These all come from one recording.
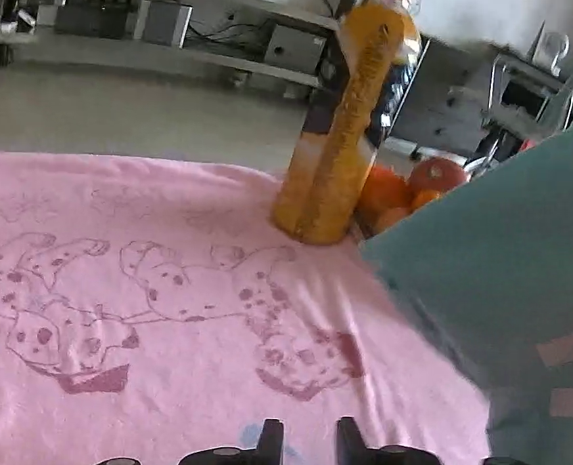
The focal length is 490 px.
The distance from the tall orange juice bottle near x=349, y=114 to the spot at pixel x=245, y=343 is 0.249 m.
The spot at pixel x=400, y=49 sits 0.454 m from the camera.
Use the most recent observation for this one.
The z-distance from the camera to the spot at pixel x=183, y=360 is 0.353 m.
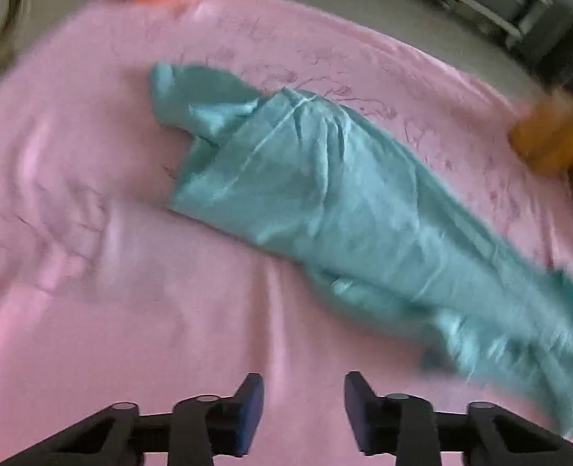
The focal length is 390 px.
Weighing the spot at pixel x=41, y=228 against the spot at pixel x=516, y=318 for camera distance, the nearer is the spot at pixel x=41, y=228.
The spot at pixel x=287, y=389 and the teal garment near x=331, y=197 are 0.128 m apart.
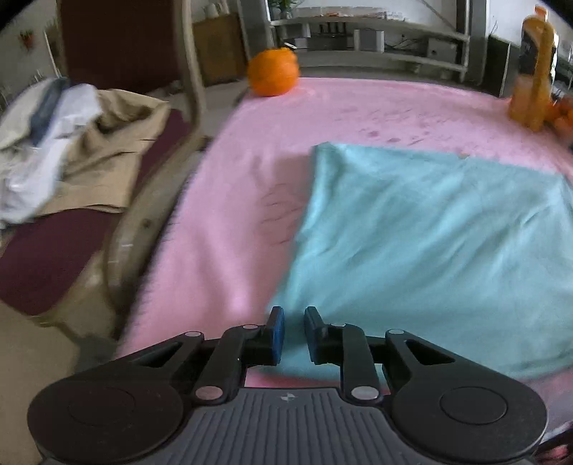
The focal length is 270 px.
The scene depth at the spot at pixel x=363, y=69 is 1.839 m.
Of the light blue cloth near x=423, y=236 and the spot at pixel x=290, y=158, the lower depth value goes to the light blue cloth near x=423, y=236.
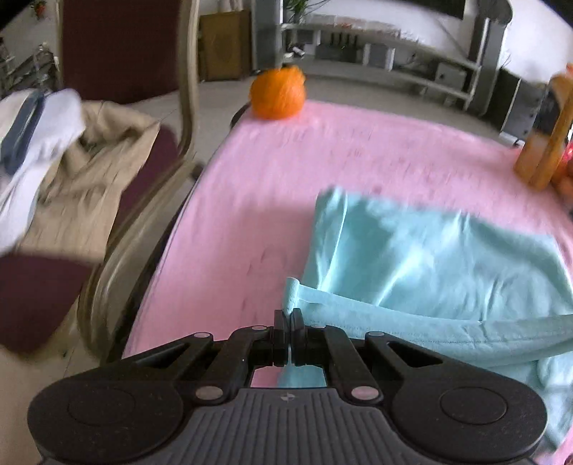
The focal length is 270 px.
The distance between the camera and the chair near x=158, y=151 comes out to 0.292 m.
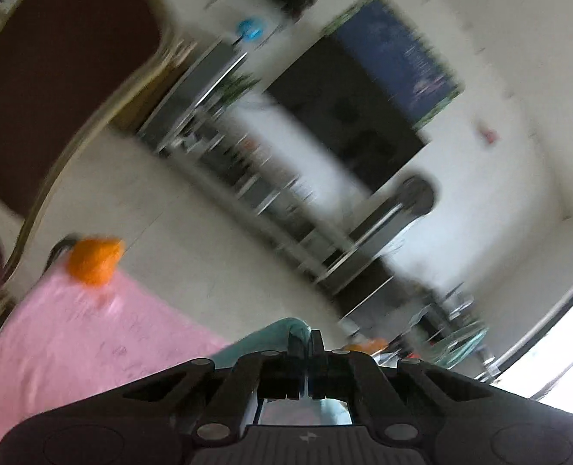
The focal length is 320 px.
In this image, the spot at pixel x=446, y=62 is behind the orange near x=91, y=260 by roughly 1.702 m.
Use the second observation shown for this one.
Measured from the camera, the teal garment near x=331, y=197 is 0.263 m away.
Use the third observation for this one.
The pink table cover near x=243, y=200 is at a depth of 0.257 m.
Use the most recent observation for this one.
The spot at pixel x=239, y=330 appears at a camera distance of 1.514 m.
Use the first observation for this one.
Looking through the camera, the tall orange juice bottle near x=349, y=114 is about 0.483 m away.
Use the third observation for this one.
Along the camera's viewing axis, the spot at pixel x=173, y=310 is 0.186 m out.
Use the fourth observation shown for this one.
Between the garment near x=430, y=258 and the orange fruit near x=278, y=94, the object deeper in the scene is the orange fruit.
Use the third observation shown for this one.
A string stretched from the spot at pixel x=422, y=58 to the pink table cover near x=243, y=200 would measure 2.285 m.
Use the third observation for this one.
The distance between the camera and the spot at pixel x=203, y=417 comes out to 0.051 m.
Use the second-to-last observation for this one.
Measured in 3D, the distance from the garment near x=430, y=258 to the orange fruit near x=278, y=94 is 0.348 m.
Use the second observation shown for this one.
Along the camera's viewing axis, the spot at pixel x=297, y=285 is 0.249 m out.
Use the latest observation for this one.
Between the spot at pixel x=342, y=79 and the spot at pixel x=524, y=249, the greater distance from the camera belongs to the spot at pixel x=524, y=249.
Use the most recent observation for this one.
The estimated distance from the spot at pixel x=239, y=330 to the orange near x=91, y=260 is 1.089 m.
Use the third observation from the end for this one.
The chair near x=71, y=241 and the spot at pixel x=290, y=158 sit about 0.255 m from each other.
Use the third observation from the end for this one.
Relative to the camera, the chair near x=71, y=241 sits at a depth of 0.196 m.
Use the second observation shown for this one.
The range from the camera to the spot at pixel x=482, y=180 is 0.388 m.
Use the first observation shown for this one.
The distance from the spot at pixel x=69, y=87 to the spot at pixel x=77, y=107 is 0.248 m.
